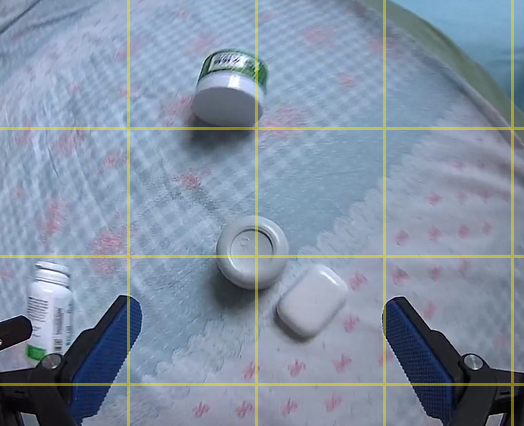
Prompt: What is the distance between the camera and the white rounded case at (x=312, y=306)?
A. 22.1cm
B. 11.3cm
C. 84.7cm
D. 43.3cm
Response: A

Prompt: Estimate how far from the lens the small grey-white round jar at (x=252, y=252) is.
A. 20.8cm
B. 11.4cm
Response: A

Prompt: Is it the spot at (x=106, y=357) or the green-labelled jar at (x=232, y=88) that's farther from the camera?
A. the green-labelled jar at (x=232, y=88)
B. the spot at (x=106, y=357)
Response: A

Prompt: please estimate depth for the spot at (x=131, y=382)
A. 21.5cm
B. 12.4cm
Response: A

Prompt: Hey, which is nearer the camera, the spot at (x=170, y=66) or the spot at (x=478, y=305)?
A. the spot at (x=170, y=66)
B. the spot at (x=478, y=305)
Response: B

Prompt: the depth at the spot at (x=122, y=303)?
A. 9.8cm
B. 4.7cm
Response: A

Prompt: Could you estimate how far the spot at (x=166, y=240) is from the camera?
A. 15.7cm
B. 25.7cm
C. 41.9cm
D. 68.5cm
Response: B

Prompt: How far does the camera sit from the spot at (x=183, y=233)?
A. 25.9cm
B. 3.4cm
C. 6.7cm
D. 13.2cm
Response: A

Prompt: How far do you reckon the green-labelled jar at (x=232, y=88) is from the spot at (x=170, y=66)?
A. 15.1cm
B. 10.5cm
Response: A

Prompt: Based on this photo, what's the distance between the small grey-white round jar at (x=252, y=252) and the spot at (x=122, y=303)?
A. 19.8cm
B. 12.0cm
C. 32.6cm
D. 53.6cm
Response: B

